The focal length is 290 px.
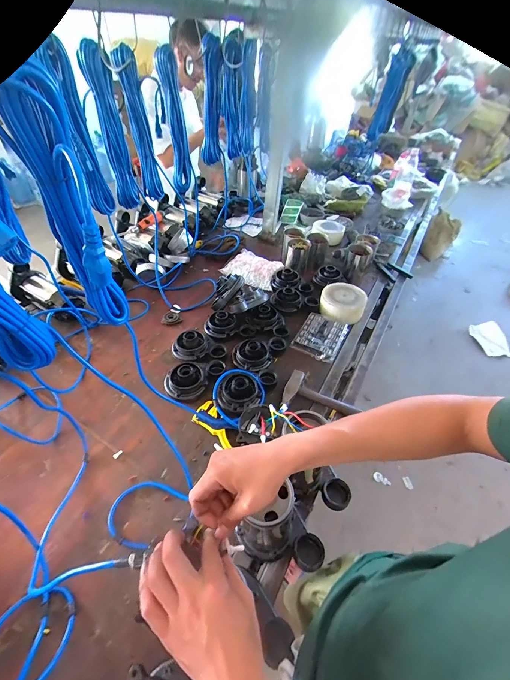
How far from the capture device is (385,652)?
289mm

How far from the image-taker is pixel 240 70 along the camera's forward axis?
1087mm

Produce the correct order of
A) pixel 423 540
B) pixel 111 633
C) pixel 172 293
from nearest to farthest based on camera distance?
pixel 111 633
pixel 172 293
pixel 423 540

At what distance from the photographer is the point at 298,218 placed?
1602 mm

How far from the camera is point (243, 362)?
845 millimetres

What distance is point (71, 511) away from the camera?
603mm

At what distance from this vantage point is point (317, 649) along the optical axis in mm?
377

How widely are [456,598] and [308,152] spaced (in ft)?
7.901

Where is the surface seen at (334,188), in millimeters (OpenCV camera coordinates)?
(519, -997, 1944)

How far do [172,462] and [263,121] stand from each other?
4.770 ft

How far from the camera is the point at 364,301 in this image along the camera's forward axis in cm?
101.0

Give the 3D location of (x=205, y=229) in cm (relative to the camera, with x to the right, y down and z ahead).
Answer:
(-25.0, -55.6, 145.8)

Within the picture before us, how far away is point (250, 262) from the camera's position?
1.218 metres

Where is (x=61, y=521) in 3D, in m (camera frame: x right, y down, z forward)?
(-0.399, 0.374, 0.591)

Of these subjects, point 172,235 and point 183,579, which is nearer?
point 183,579

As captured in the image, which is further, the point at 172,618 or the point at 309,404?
the point at 309,404

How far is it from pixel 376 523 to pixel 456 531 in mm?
333

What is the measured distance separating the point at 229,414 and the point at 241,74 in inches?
48.83

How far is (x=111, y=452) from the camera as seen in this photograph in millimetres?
681

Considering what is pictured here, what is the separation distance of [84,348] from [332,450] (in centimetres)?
84.3

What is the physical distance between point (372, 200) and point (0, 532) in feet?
7.307

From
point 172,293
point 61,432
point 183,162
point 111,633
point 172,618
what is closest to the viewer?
point 172,618

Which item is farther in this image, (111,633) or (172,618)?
(111,633)
